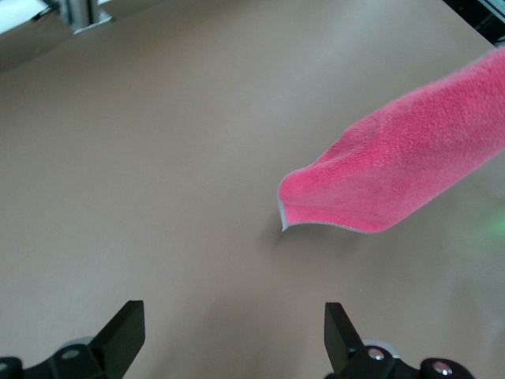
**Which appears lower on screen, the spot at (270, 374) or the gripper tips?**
the spot at (270, 374)

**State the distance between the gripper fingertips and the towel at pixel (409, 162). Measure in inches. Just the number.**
7.6

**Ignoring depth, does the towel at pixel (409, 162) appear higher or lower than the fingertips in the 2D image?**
higher

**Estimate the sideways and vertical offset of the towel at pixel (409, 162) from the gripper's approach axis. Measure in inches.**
right: 5.6, up: 3.1

